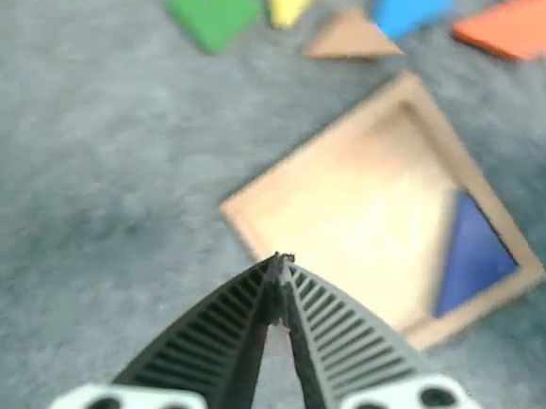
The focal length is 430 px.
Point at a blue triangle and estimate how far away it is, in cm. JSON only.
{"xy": [478, 261], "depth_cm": 21.6}
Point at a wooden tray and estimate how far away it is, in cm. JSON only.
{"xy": [359, 203], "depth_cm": 22.7}
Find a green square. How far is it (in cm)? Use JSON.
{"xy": [212, 9], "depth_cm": 21.8}
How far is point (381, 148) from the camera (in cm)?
22.3
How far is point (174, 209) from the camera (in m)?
0.240
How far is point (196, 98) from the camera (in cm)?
23.3
